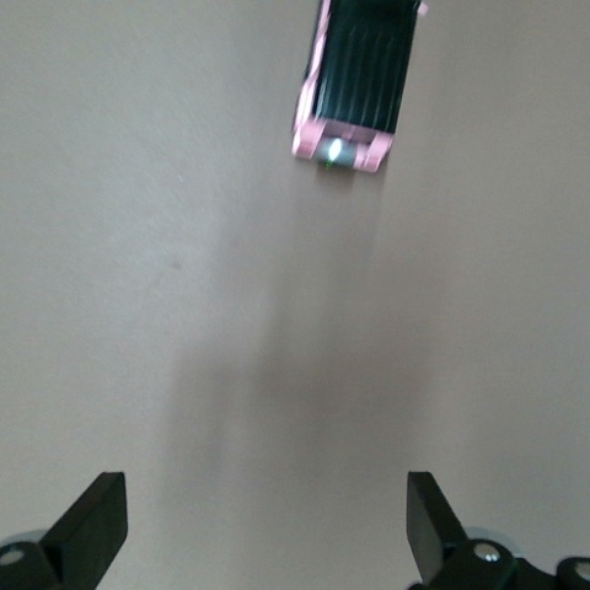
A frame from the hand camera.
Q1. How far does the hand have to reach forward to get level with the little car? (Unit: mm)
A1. About 81 mm

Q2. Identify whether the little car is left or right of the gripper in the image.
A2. Right

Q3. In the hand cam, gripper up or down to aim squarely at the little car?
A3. Up

